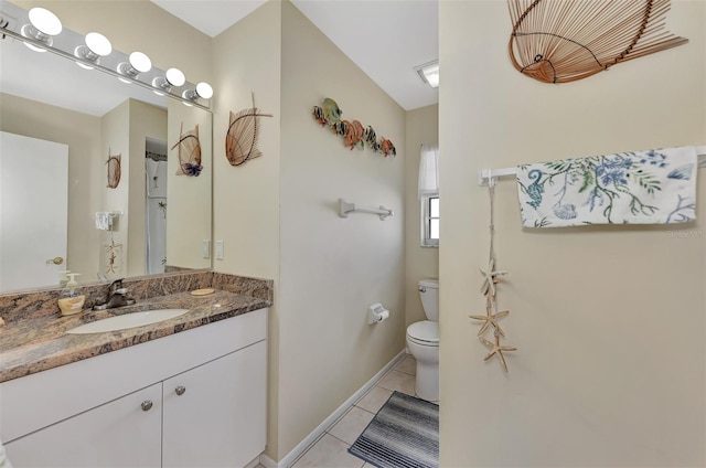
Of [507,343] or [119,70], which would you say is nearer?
[507,343]

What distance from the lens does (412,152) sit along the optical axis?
271cm

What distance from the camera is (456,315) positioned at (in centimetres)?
101

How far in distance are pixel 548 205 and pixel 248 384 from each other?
4.82 ft

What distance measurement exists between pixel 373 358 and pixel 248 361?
45.8 inches

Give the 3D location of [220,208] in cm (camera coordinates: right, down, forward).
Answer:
(-82, -16, 167)

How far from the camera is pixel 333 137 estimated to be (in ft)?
5.79

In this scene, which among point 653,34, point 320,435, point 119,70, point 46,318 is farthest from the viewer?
point 320,435

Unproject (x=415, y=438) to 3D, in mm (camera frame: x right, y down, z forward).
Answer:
(374, 1229, 1631)

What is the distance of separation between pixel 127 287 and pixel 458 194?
1.63 meters

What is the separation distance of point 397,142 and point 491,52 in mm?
1652

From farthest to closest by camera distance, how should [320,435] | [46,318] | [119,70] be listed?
1. [320,435]
2. [119,70]
3. [46,318]

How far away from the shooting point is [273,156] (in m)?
1.42

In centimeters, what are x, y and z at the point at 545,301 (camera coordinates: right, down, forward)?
(62, 22, 87)

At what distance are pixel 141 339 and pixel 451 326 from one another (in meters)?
1.12

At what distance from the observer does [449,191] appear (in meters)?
1.02

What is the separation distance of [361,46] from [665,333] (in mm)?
2001

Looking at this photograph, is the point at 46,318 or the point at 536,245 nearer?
the point at 536,245

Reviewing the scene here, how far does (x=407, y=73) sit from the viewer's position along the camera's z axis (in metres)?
2.07

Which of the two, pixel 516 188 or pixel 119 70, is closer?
pixel 516 188

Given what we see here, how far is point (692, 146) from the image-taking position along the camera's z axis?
2.25 ft

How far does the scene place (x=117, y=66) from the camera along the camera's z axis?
135 cm

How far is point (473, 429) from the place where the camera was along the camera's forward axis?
99 centimetres
